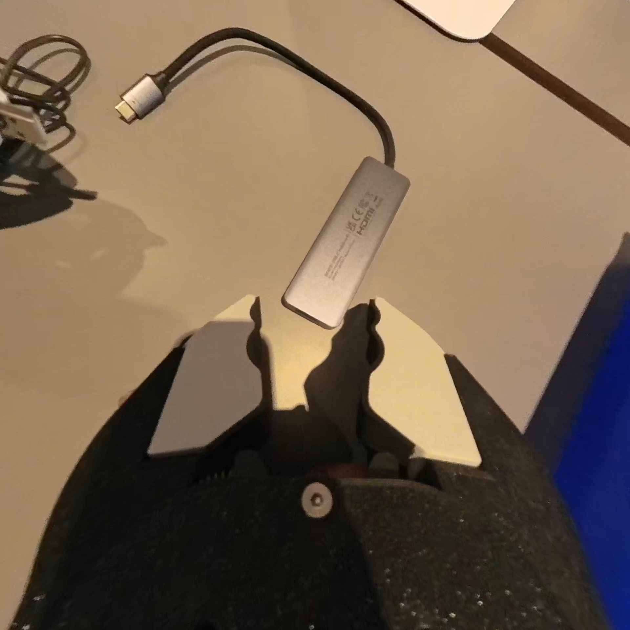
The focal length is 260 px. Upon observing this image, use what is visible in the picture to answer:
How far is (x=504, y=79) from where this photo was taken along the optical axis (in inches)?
8.31

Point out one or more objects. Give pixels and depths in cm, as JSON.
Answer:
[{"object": "hub", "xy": [347, 244], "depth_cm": 15.6}]

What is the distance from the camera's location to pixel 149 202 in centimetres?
15.0

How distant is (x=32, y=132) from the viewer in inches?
4.02

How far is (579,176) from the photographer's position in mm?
200

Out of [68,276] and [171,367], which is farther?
[68,276]

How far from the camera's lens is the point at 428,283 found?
0.539ft

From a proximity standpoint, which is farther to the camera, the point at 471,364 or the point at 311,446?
the point at 471,364

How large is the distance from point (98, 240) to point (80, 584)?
0.15 metres

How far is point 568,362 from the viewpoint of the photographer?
0.17 m

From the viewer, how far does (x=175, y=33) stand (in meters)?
0.18

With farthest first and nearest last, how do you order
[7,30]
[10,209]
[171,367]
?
1. [7,30]
2. [10,209]
3. [171,367]

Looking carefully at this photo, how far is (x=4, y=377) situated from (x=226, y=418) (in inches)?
5.29

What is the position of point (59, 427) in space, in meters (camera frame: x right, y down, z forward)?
(-0.118, 0.052, 0.122)

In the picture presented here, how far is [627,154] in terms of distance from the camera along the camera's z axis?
213 mm

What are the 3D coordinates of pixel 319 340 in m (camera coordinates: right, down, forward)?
(0.002, 0.014, 0.148)

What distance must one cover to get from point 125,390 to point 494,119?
0.30 m

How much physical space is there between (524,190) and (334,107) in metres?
0.15
